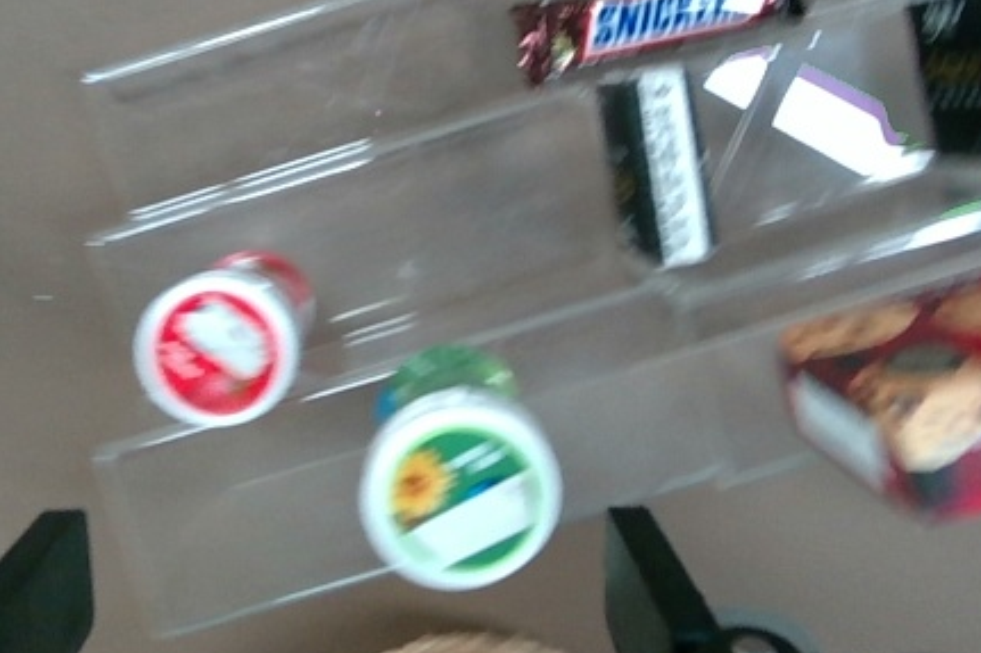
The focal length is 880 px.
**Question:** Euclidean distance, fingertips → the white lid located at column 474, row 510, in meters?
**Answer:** 0.105 m

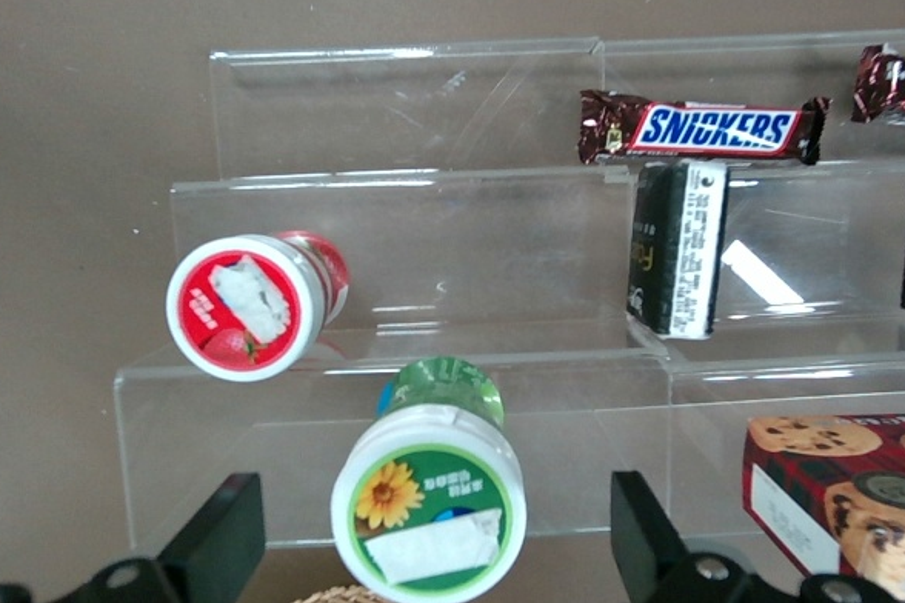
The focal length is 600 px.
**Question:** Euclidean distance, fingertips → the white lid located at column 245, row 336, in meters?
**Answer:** 0.105 m

